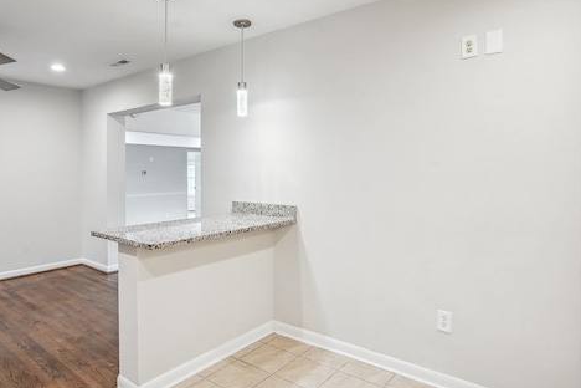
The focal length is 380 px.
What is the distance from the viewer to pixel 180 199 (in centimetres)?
767

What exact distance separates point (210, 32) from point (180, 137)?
14.0 ft

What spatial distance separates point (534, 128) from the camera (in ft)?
6.88

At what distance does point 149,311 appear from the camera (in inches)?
86.5

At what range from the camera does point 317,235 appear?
290 centimetres

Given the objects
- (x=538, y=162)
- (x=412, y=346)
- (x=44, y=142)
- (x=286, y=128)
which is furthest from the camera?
(x=44, y=142)

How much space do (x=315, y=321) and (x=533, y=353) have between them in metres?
1.35

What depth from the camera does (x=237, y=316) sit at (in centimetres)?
284

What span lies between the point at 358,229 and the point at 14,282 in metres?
4.20

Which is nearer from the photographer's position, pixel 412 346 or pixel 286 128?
pixel 412 346

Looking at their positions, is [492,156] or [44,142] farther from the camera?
[44,142]

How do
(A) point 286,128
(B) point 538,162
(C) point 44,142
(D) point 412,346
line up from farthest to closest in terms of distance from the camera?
(C) point 44,142
(A) point 286,128
(D) point 412,346
(B) point 538,162

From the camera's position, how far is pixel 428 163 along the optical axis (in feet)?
7.93

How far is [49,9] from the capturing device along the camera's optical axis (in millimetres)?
2428

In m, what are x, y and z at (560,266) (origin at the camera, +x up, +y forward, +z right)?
(-0.37, 2.09, 1.37)

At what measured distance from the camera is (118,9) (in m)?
2.48

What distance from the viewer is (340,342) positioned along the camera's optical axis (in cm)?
283

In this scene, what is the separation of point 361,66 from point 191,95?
1770mm

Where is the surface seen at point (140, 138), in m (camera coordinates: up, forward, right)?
(0.94, 6.16, -2.56)

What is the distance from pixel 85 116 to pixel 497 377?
5.31 m

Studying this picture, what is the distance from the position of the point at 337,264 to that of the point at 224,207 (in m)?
1.19

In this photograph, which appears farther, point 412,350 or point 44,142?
point 44,142

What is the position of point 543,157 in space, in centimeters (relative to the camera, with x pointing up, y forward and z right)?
(19, 209, 130)
